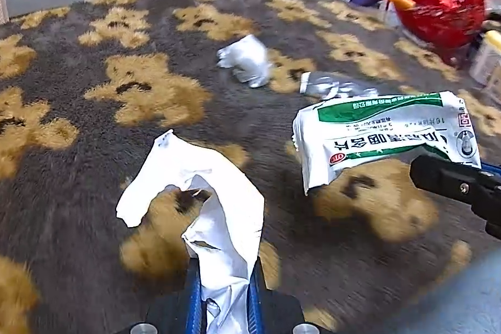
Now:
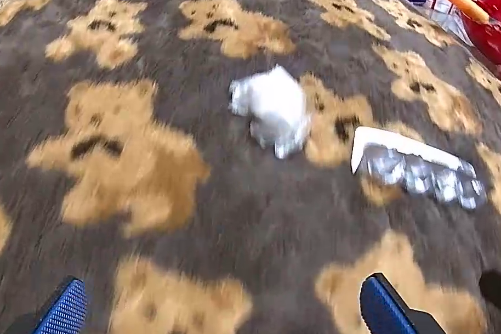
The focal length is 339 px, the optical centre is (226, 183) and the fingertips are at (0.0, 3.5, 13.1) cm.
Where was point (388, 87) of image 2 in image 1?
[328, 54]
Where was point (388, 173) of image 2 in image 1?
[327, 91]
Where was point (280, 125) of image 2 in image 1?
[252, 67]
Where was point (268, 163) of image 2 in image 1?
[248, 91]
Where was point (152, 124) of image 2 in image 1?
[169, 75]
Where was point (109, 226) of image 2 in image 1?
[150, 124]
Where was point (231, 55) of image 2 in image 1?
[215, 39]
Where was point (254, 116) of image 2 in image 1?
[235, 64]
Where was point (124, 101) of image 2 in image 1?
[147, 64]
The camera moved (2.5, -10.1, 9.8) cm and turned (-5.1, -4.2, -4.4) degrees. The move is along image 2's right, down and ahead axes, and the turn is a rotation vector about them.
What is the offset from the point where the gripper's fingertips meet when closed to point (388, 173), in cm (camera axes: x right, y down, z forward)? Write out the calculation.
In image 1: (327, 91)
Lens distortion: significant, but it mostly cancels in the depth
With the camera's turn undone = (327, 91) rotated by (5.1, 4.2, 4.4) degrees = (366, 64)
Disparity in y = 64 - 173 = -109 px
Pixels from centre = 64 - 183 = -119 px
Depth = (focal length * move down - pixels from centre * move ahead) / disparity = (339 * (-10.1) - (-119) * 9.8) / (-109) = (-3423.9 - (-1166.2)) / (-109) = -2257.7 / (-109) = 20.7 cm
Right of the camera ≈ 10.9 cm
Down from the camera ≈ -0.7 cm
Offset = (right, down, depth) - fingertips = (10.9, -0.7, 20.7) - (0.0, 3.5, 13.1) = (10.9, -4.2, 7.6) cm
Would the fingertips close on that exact spot? no
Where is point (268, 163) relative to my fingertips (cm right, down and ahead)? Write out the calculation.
In image 1: (248, 91)
Lens distortion: small
With the camera's turn undone = (248, 91) rotated by (5.1, 4.2, 4.4) degrees = (283, 60)
Disparity in y = 60 - 163 = -103 px
Pixels from centre = 60 - 183 = -123 px
Depth = (focal length * move down - pixels from centre * move ahead) / disparity = (339 * (-10.1) - (-123) * 9.8) / (-103) = (-3423.9 - (-1205.4)) / (-103) = -2218.5 / (-103) = 21.5 cm
Right of the camera = (x - centre x) * depth / focal length = (268 - 226) * 21.5 / 339 = 2.7 cm
Down from the camera = (y - centre y) * depth / focal length = (163 - 183) * 21.5 / 339 = -1.3 cm
Offset = (right, down, depth) - fingertips = (2.7, -1.3, 21.5) - (0.0, 3.5, 13.1) = (2.7, -4.8, 8.4) cm
Would the fingertips close on that exact spot? no
